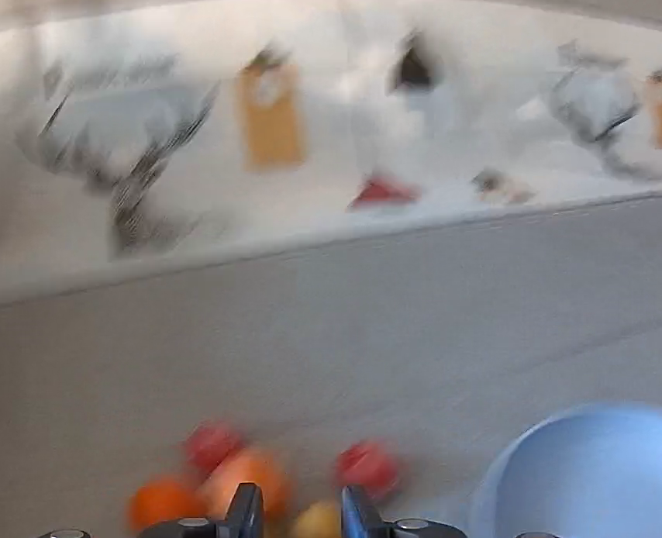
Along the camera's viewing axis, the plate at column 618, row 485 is 279 mm out.
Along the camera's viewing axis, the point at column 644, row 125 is 757 mm out.
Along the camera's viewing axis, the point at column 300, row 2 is 560 mm out.
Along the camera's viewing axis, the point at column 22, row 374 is 350 mm out.
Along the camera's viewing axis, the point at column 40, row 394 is 335 mm out.
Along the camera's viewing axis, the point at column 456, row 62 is 638 mm out.
